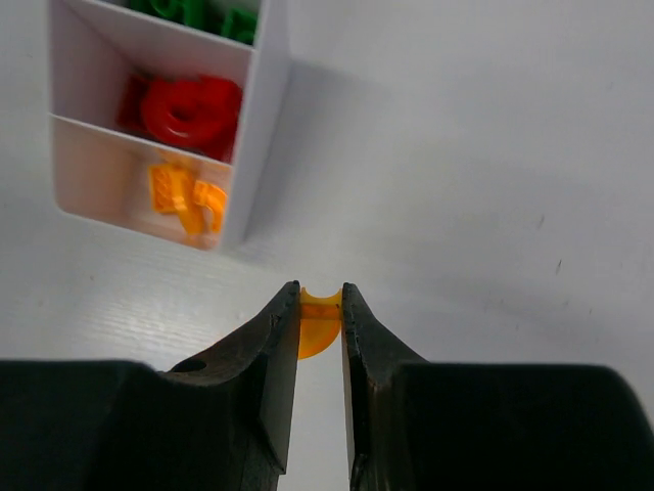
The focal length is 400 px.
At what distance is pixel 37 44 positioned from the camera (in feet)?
0.916

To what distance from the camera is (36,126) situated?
0.280 meters

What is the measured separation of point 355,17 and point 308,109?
0.252 feet

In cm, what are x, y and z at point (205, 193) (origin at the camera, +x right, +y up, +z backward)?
(-8.8, 3.4, -27.2)

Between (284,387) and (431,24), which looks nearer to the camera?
(284,387)

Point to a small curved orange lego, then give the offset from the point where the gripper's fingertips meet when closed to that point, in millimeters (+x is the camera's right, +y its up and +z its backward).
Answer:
(319, 325), offset (-1, -13, -3)

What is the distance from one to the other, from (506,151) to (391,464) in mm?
301

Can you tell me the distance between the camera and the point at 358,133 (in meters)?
0.295

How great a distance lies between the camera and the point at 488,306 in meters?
0.302

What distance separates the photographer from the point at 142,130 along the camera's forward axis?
0.255 m

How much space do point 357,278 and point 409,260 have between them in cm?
4.1

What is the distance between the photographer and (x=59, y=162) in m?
0.206

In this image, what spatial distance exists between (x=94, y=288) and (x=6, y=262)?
0.063 m

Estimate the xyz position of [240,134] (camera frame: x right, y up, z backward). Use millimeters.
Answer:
(-45, 51, -189)

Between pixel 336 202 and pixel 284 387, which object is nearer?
pixel 284 387

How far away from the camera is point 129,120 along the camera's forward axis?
0.253m

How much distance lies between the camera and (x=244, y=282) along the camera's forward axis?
11.46 inches
